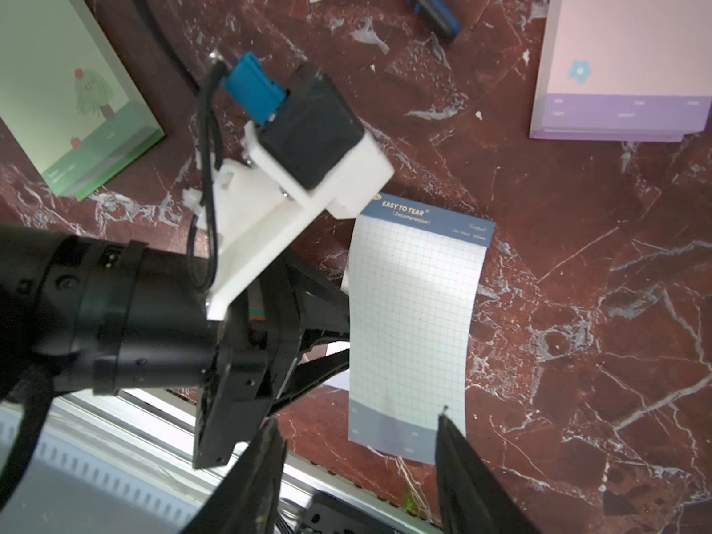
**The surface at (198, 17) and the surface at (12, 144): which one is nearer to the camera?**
surface at (198, 17)

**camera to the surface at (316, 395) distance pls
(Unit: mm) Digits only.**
259

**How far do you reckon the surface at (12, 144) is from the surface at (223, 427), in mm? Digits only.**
282

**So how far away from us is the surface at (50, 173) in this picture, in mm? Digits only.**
216

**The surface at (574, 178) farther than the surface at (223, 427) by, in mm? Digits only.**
84

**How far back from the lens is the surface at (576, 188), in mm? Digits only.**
201

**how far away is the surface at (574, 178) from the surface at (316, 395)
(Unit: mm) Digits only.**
247

